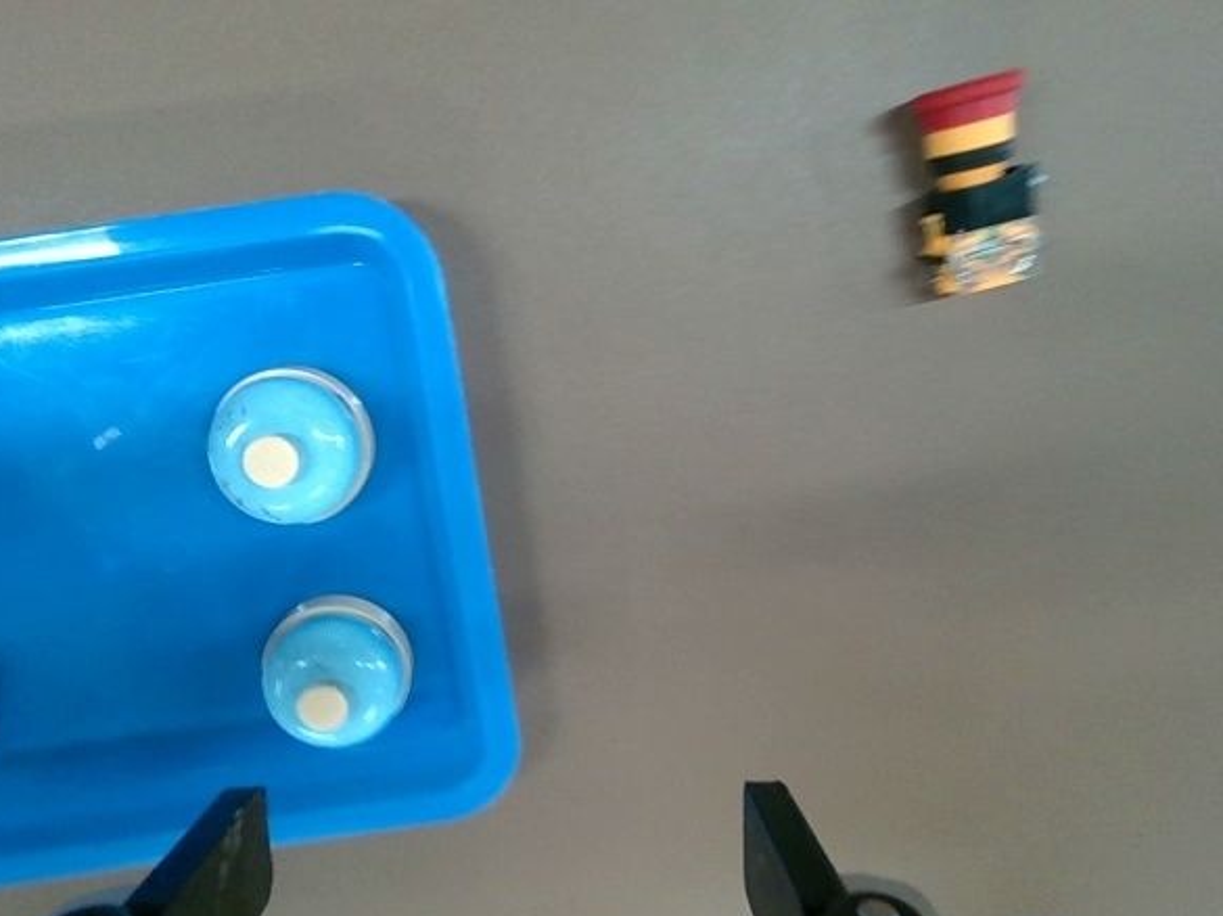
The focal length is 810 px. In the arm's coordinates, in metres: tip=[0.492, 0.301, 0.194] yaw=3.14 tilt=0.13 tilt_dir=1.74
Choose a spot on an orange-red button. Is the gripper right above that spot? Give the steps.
Orange-red button: at (973, 189)
Going straight down, the gripper lands at: (519, 533)
Gap right in the image ≈ 0.176 m
Gap up in the image ≈ 0.138 m
Image right, in the arm's axes = (cos(yaw), sin(yaw)) = (cos(3.14), sin(3.14)) = (-1.000, 0.002)
Image up, in the arm's axes = (-sin(yaw), cos(yaw)) = (-0.002, -1.000)
Move = gap right · image right + gap up · image up = 0.176 · (-1.000, 0.002) + 0.138 · (-0.002, -1.000) = (-0.176, -0.138) m
Target = tip + move = (0.492, 0.301) + (-0.176, -0.138) = (0.316, 0.163) m
Length of the move = √((-0.176)² + (-0.138)²) = 0.224 m
Lined up (within 0.02 m)? 0.224 ≥ 0.02, so no
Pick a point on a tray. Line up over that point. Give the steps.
Tray: at (95, 628)
Going straight down, the gripper lands at: (519, 533)
Gap right in the image ≈ -0.188 m
Gap up in the image ≈ -0.039 m
Image right, in the arm's axes = (cos(yaw), sin(yaw)) = (cos(3.14), sin(3.14)) = (-1.000, 0.002)
Image up, in the arm's axes = (-sin(yaw), cos(yaw)) = (-0.002, -1.000)
Move = gap right · image right + gap up · image up = -0.188 · (-1.000, 0.002) + (-0.039) · (-0.002, -1.000) = (0.188, 0.039) m
Target = tip + move = (0.492, 0.301) + (0.188, 0.039) = (0.680, 0.340) m
Length of the move = √(0.188² + 0.039²) = 0.192 m
Lined up before moving (within 0.02 m)? 0.192 ≥ 0.02, so no
